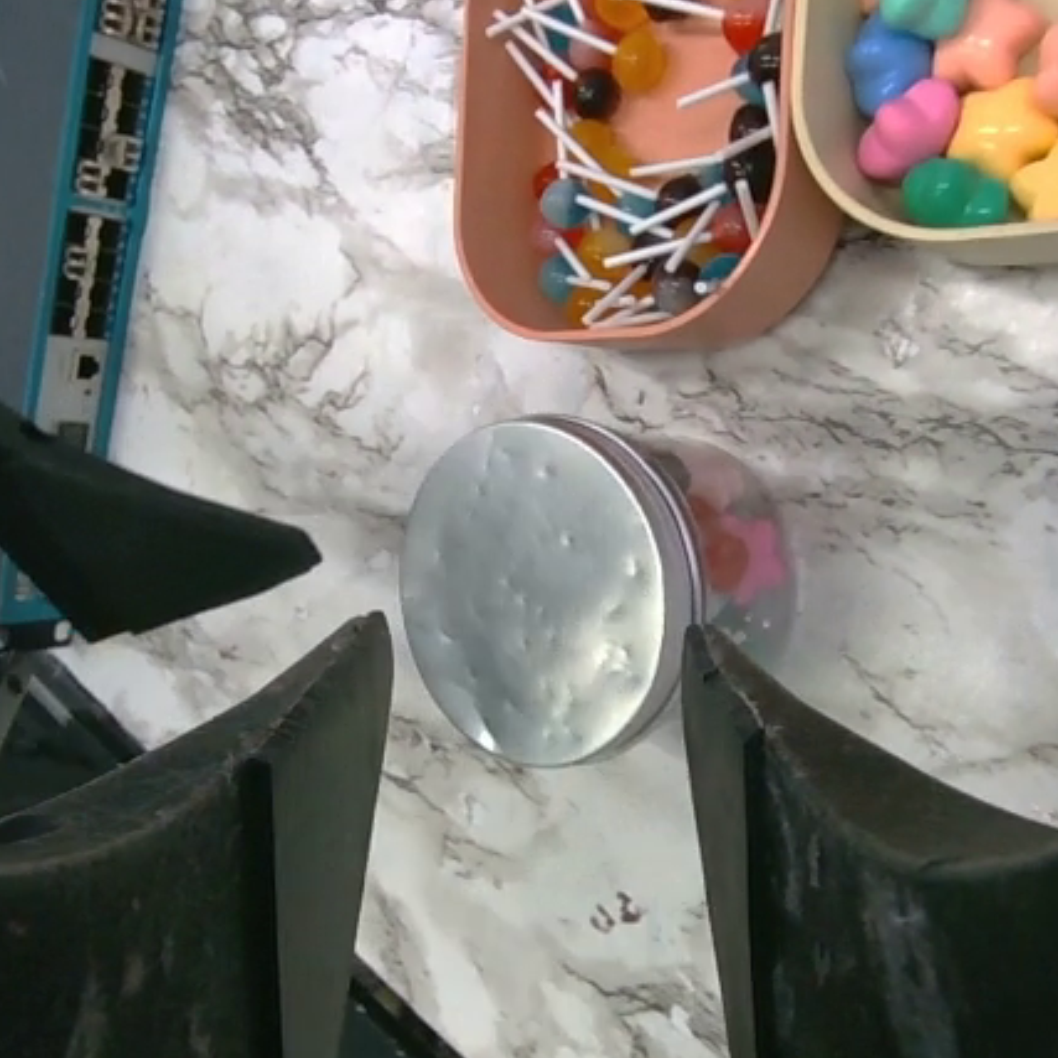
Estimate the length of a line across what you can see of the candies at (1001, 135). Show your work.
Physical size ≈ 2.0 cm
Edges: (972, 93), (1023, 166)
Apparent size = √((1023 - 972)² + (166 - 93)²) = 89 px
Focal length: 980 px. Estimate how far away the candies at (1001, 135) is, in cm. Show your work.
Depth = focal length × physical size / apparent size = 980 × 2.0 / 89 = 22.0 cm
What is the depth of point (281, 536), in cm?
27.1
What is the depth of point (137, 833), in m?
0.07
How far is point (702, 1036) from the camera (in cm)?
28.2
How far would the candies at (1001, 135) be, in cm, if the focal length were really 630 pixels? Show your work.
Depth = focal length × physical size / apparent size = 630 × 2.0 / 89 = 14.2 cm
